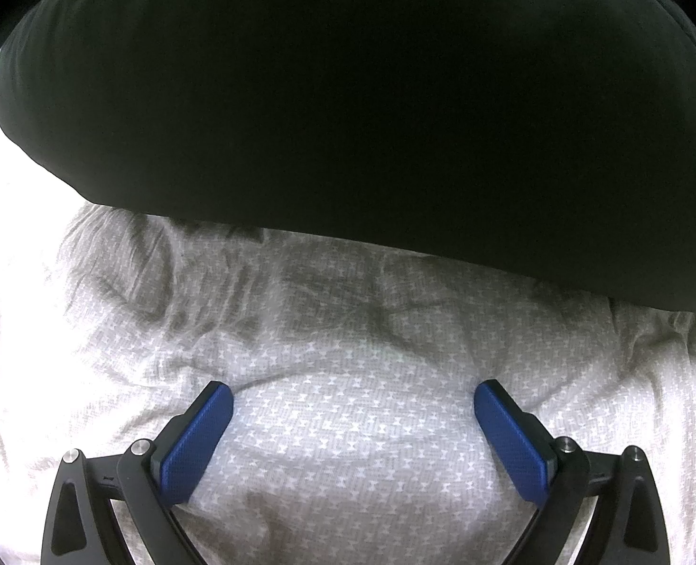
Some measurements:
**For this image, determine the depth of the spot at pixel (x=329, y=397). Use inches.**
4.4 inches.

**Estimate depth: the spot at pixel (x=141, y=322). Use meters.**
0.124 meters.

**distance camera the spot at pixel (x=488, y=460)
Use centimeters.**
9.0 centimeters.

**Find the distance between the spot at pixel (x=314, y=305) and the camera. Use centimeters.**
13.2 centimeters.

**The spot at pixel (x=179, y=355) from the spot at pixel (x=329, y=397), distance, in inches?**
2.9 inches.

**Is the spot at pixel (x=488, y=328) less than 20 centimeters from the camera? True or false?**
True.

